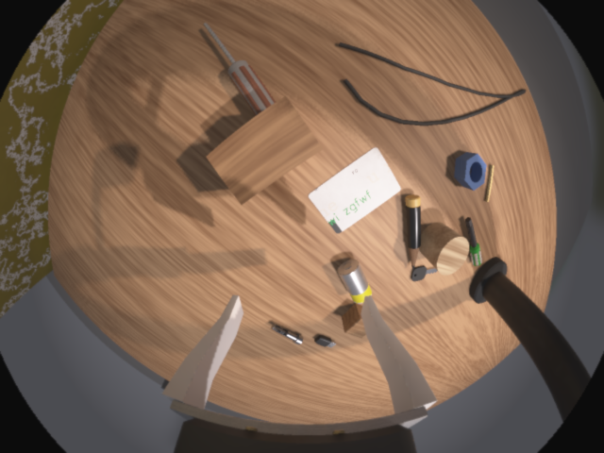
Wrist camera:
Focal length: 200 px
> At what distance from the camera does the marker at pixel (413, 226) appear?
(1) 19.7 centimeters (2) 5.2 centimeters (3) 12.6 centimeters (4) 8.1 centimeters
(1)
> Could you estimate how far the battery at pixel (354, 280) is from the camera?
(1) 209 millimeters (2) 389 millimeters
(1)
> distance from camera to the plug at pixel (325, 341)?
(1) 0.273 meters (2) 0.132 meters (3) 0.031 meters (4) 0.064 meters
(1)
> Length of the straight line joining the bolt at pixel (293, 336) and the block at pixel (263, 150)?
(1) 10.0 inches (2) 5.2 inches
(1)
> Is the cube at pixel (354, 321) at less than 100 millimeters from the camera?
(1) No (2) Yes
(1)
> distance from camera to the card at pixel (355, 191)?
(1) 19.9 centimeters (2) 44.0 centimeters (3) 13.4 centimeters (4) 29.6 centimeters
(1)
